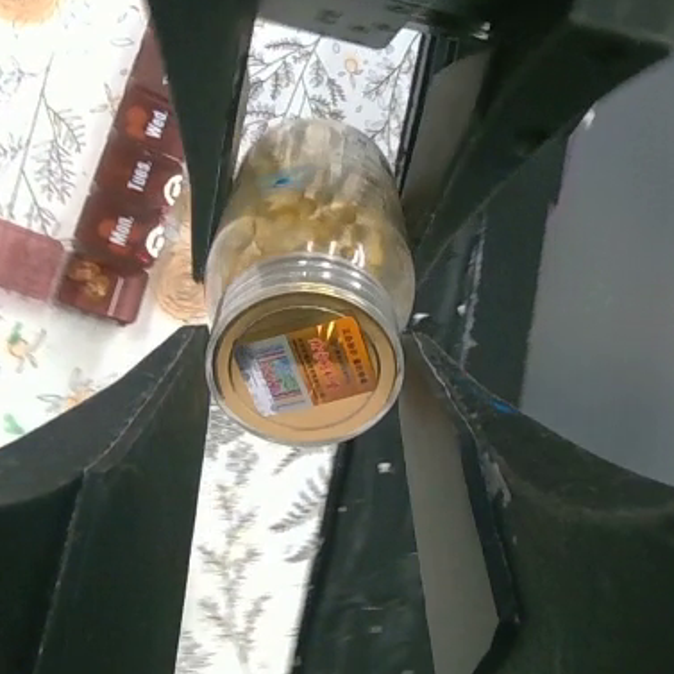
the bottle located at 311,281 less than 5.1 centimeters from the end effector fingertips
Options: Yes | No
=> Yes
